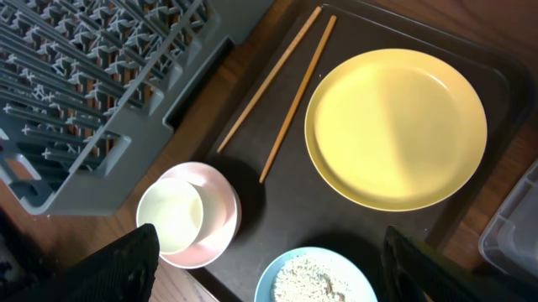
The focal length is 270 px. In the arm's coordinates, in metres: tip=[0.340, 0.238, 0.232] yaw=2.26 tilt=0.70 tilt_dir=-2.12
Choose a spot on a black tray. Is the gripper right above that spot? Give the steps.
Black tray: pixel (298, 214)
Spot straight below the gripper: (320, 224)
Gap right in the image ≈ -0.026 m
Gap up in the image ≈ 0.012 m
Image right, in the arm's axes = (cos(yaw), sin(yaw)) = (cos(2.26), sin(2.26)) = (-0.636, 0.772)
Image up, in the arm's axes = (-sin(yaw), cos(yaw)) = (-0.772, -0.636)
Move = gap right · image right + gap up · image up = -0.026 · (-0.636, 0.772) + 0.012 · (-0.772, -0.636) = (0.007, -0.028) m
New position = tip + move = (0.340, 0.238) + (0.007, -0.028) = (0.347, 0.210) m
Distance to move = √(0.007² + (-0.028)²) = 0.029 m
Lined up (within 0.02 m)? 0.029 ≥ 0.02, so no
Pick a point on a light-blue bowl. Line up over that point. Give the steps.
Light-blue bowl: pixel (356, 278)
Spot straight below the gripper: (320, 224)
Gap right in the image ≈ 0.035 m
Gap up in the image ≈ -0.050 m
Image right, in the arm's axes = (cos(yaw), sin(yaw)) = (cos(2.26), sin(2.26)) = (-0.636, 0.772)
Image up, in the arm's axes = (-sin(yaw), cos(yaw)) = (-0.772, -0.636)
Move = gap right · image right + gap up · image up = 0.035 · (-0.636, 0.772) + (-0.050) · (-0.772, -0.636) = (0.016, 0.059) m
New position = tip + move = (0.340, 0.238) + (0.016, 0.059) = (0.356, 0.297) m
Distance to move = √(0.016² + 0.059²) = 0.061 m
Lined up before the move (within 0.02 m)? 0.061 ≥ 0.02, so no
